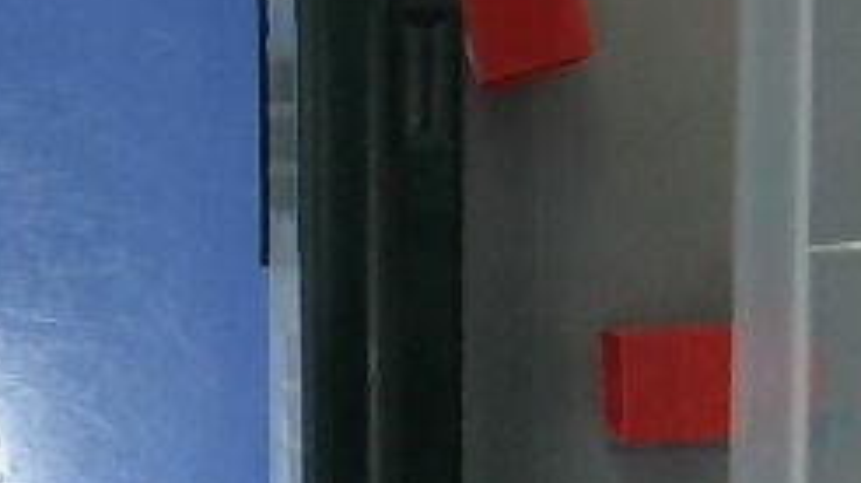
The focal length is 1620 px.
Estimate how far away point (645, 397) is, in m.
0.445
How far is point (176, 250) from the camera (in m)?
0.476
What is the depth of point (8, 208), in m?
0.475
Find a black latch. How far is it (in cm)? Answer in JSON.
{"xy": [383, 43], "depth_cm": 30.3}
